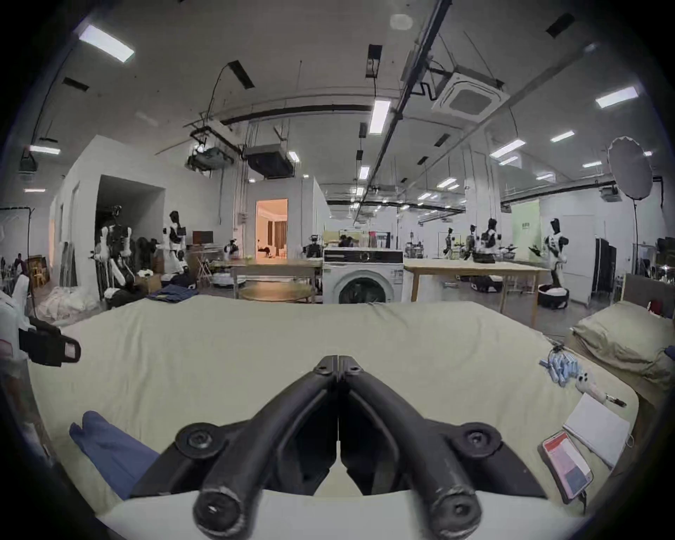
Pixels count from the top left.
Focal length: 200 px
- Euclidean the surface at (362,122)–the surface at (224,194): 5.2 metres
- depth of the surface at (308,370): 0.4 metres
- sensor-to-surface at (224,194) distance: 5.4 metres
